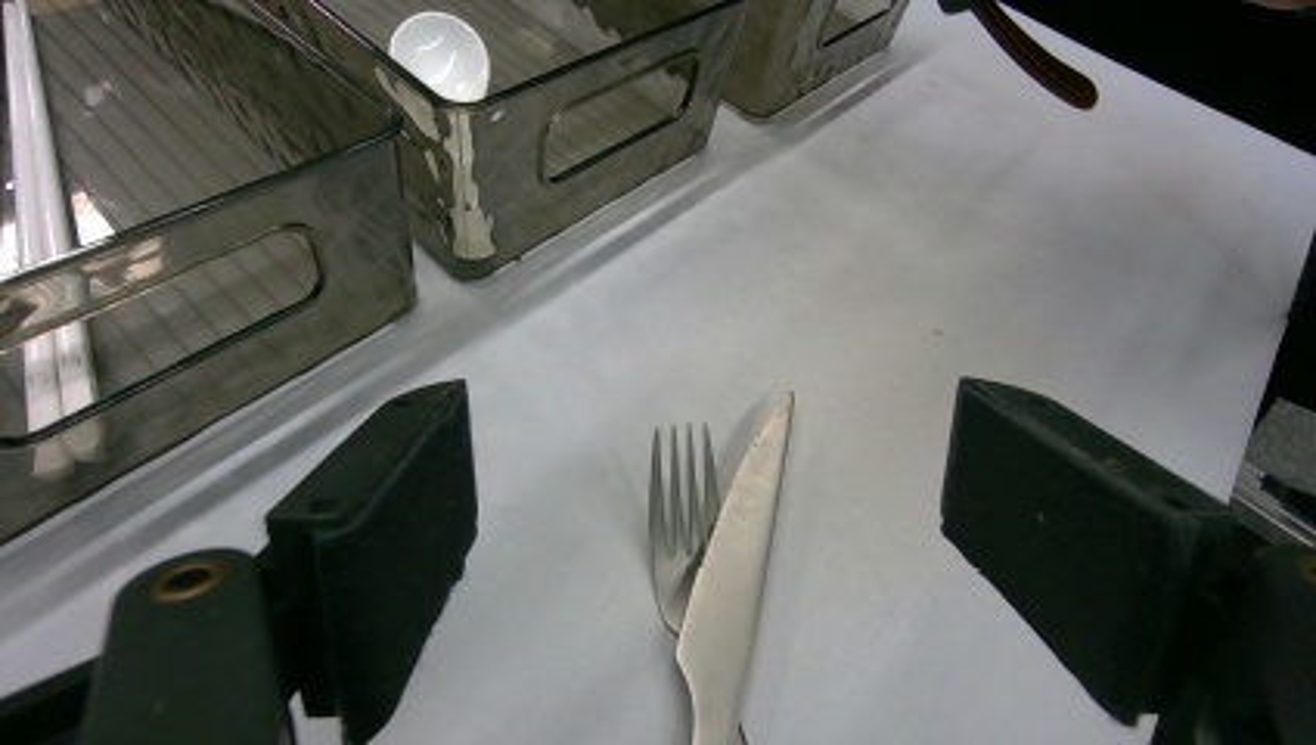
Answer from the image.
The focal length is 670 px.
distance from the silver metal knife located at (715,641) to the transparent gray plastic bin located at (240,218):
16.6 centimetres.
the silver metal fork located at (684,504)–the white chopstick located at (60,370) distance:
18.9 centimetres.
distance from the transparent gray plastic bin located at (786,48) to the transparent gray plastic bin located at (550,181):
14.9 centimetres.
